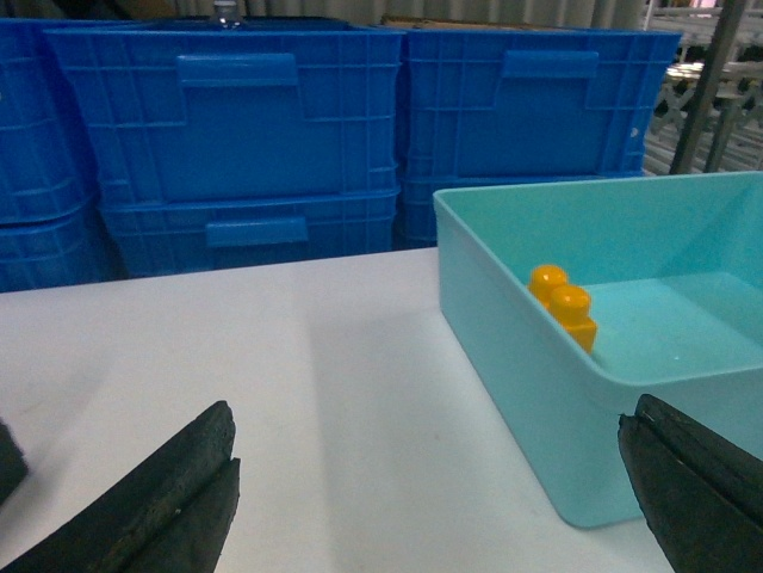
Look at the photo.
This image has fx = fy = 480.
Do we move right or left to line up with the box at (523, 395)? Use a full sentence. The lateral correction needed for the box at (523, 395) is to the right.
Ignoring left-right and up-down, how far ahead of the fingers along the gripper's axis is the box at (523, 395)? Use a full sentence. In the gripper's forward direction, the gap from the tips to the box at (523, 395) measures 126 mm.
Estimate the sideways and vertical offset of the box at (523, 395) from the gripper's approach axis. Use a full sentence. The in-plane displacement from the gripper axis to the box at (523, 395) amounts to 63 mm right and 110 mm down.
